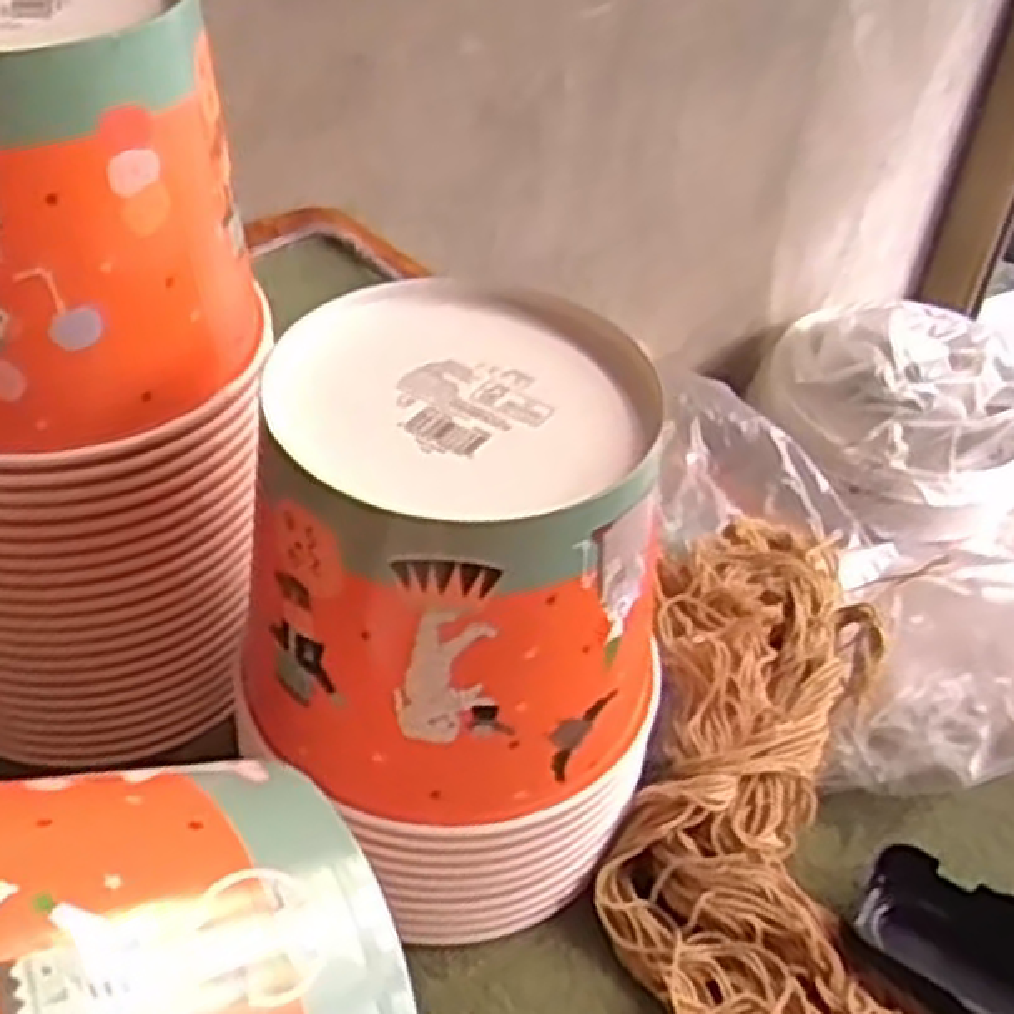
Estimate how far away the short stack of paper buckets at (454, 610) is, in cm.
46.5
